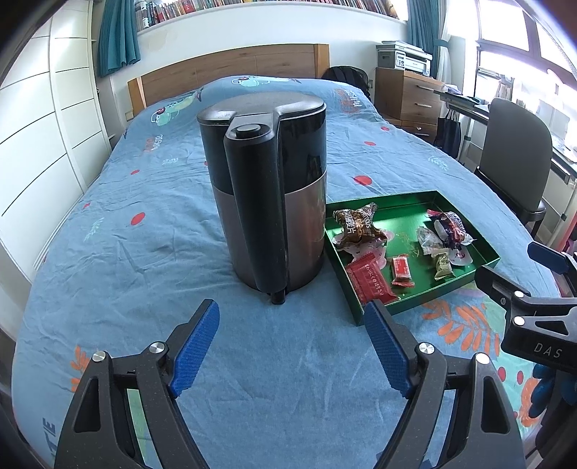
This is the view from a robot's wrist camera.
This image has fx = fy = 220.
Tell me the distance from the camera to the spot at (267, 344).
24.4 cm

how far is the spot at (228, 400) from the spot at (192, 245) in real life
26.5 cm

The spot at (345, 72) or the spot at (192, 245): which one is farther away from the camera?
the spot at (345, 72)

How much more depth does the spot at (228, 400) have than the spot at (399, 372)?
13.3 cm

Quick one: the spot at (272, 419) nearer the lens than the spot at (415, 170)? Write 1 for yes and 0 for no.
1

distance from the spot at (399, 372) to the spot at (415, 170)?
63.8 cm

